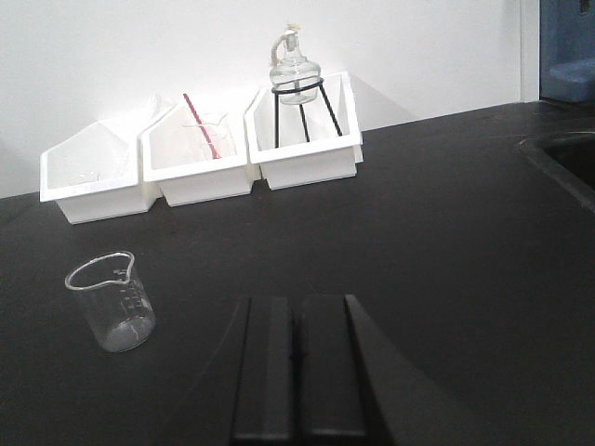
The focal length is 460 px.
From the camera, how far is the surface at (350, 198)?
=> Close to 59.3 cm.
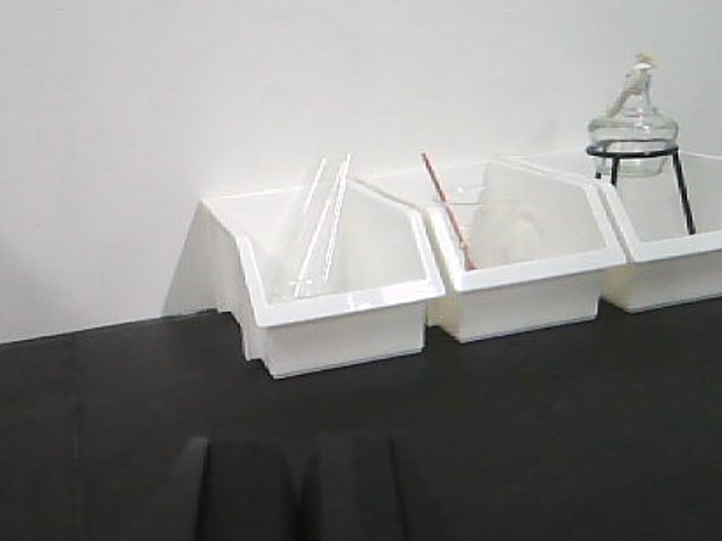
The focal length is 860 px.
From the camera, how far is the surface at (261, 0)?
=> Close to 80.5 cm.
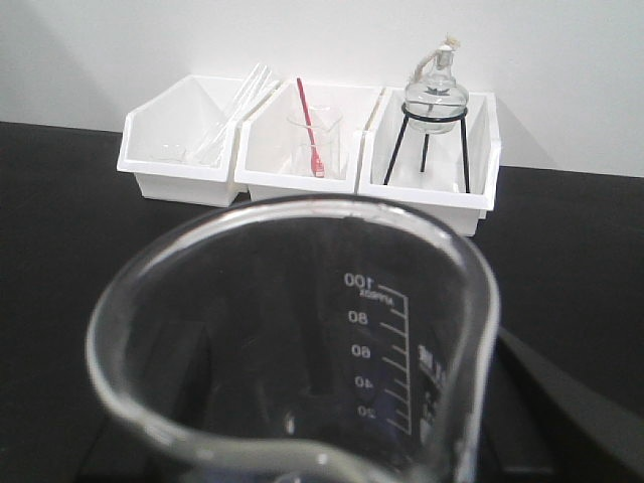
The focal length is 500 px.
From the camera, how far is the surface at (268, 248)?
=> Close to 12.4 cm.
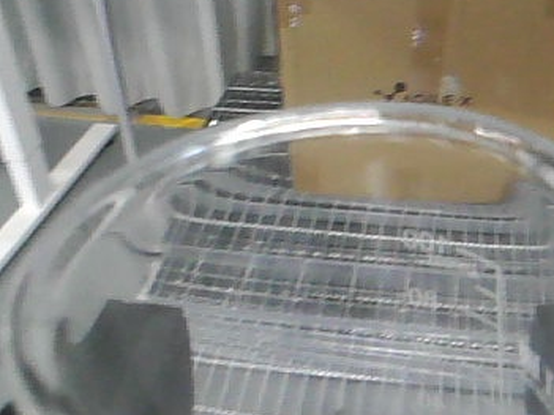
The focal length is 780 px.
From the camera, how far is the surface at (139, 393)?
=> Close to 10.9 cm.
